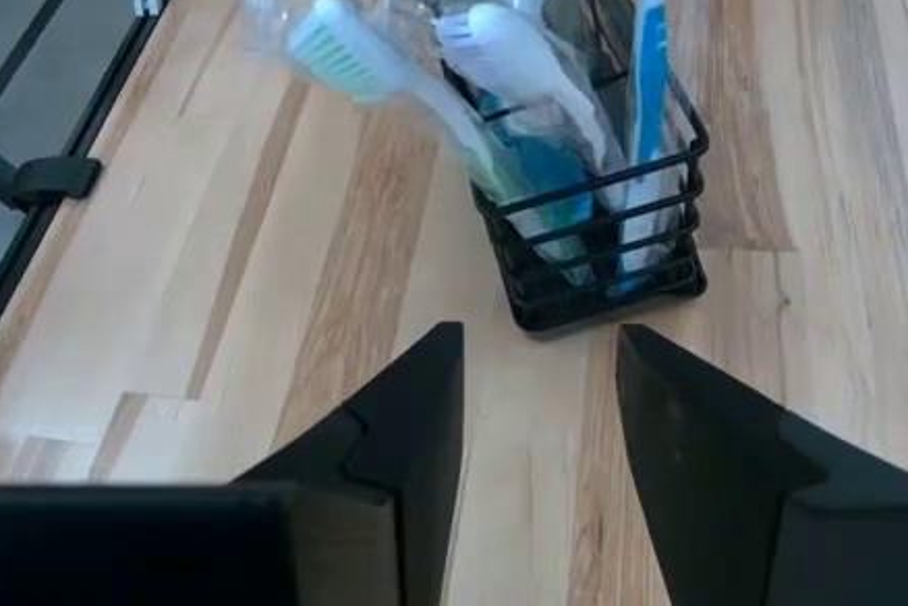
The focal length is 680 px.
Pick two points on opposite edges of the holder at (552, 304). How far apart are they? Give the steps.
True span ~ 7.3 cm
Opposite edges: (494, 247), (701, 179)
Span in the image = sqrt((701 - 494)**2 + (247 - 179)**2) = 218 px
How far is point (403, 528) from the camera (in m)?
0.060
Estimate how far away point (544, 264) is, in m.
0.245
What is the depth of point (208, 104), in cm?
41.7
